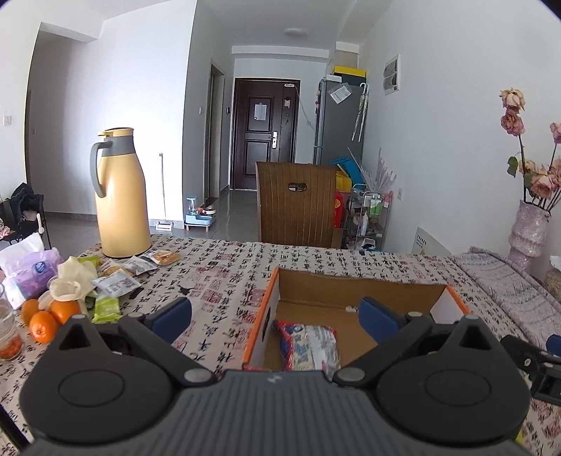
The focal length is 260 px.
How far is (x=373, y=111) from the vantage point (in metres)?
2.411

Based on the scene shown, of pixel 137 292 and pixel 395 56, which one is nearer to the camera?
pixel 137 292

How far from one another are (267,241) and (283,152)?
362.1cm

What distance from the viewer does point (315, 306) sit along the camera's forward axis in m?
0.448

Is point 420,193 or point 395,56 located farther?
point 395,56

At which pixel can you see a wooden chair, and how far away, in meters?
(298,207), 1.195 meters

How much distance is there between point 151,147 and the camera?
2.450 m

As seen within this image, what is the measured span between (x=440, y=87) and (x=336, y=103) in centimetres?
166.0

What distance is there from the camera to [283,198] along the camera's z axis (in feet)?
3.849

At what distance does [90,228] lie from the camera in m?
2.527

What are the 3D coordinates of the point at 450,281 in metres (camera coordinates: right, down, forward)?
(0.438, 0.117, 0.546)

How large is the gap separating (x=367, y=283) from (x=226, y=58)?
4276 millimetres

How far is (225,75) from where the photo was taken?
11.642 ft

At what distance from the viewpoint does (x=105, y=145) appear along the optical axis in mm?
467

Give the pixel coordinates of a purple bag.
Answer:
(28, 273)

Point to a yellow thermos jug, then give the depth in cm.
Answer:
(119,196), 51.6 cm

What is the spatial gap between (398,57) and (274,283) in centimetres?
223.2

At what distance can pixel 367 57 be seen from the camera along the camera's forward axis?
8.081ft

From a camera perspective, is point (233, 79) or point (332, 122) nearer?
point (332, 122)

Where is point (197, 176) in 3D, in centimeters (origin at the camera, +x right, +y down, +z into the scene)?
(-95.9, -71.2, 307.7)
